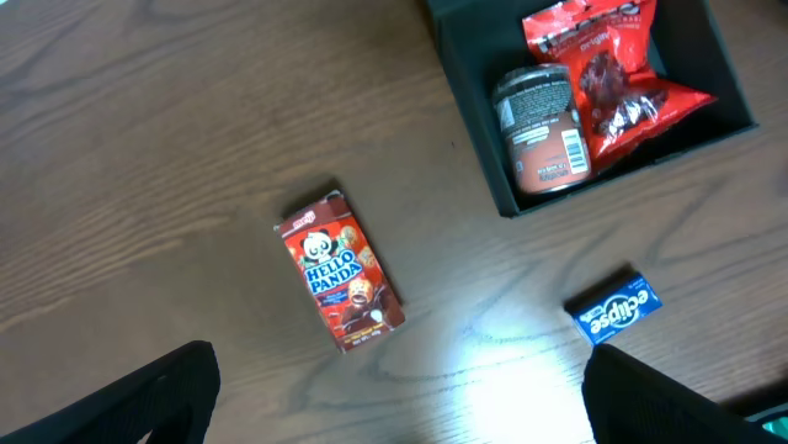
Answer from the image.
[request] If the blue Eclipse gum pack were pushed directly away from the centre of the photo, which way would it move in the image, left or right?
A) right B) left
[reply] A) right
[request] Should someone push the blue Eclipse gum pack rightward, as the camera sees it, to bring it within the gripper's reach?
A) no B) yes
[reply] A) no
